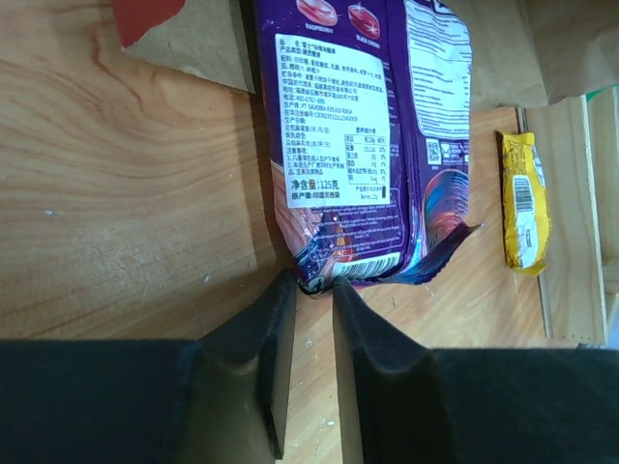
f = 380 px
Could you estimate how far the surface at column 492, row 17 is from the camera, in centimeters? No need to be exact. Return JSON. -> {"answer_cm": 27}
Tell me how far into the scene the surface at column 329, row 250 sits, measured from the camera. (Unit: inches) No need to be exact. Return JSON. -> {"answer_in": 5}
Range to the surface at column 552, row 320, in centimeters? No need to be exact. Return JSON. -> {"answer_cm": 40}
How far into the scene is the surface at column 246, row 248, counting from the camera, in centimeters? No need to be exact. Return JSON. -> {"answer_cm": 14}
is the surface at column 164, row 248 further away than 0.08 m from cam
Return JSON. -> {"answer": true}
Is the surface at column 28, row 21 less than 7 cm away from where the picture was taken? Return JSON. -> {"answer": false}
